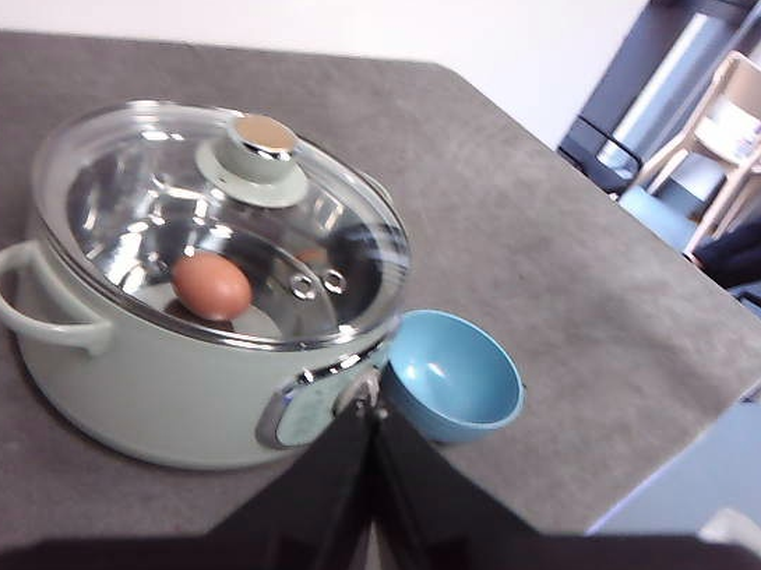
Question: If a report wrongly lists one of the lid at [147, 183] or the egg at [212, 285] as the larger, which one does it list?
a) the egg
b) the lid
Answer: a)

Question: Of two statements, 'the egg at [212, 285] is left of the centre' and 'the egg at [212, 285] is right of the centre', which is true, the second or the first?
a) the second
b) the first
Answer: b)

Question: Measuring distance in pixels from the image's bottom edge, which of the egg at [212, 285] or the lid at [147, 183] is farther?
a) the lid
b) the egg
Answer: a)

